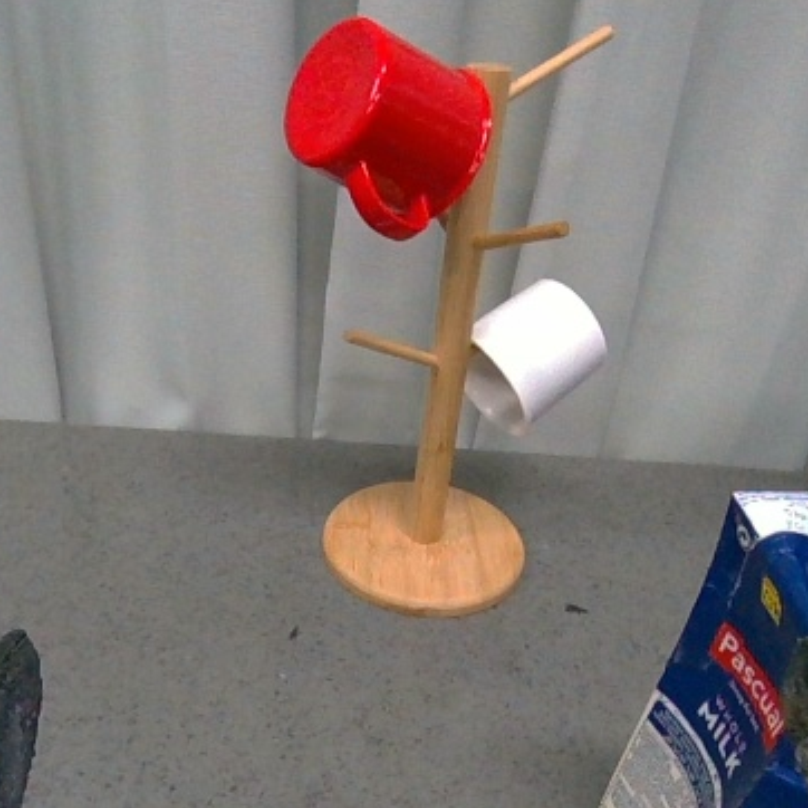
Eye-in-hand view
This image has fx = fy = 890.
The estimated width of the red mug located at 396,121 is 92 mm.
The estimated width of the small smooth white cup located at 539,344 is 85 mm.
